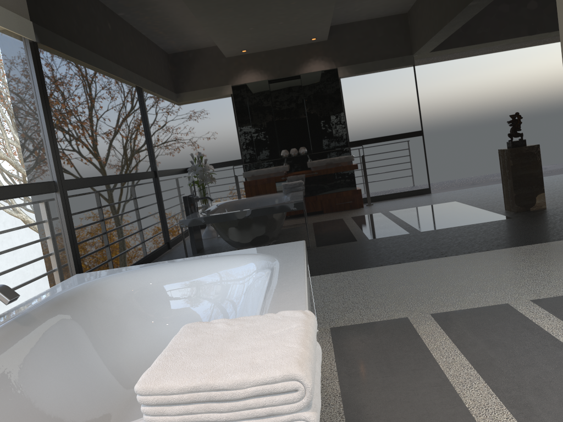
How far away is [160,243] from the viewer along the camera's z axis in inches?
156

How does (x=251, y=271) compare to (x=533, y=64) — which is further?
(x=533, y=64)

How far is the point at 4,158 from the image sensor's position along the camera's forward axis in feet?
41.9

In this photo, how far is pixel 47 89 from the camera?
12.7 feet

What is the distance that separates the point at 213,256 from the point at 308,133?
1545 millimetres

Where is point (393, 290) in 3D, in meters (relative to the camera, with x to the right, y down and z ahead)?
(0.74, 0.56, 3.21)

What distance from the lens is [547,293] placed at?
107 inches

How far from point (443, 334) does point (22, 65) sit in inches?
303

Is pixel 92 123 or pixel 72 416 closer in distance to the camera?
pixel 72 416

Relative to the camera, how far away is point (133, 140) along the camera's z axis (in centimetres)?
388

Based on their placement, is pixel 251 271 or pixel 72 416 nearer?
pixel 72 416

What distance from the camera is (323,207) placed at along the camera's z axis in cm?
387

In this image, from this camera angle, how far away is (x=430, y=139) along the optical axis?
378 cm

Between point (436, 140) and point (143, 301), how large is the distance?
250 centimetres

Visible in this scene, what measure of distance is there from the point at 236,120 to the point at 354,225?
1.25 metres

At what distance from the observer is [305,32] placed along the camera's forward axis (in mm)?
3741

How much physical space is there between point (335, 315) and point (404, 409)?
45.3 inches

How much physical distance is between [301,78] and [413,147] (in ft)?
3.35

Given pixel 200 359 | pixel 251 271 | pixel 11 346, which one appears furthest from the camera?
pixel 251 271

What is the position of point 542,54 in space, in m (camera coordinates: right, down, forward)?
(1.97, -1.15, 3.69)

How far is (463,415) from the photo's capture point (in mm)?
1684

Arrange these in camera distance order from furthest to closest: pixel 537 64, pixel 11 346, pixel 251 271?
pixel 537 64
pixel 251 271
pixel 11 346

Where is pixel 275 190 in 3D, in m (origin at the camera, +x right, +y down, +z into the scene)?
(-0.05, -0.13, 3.87)
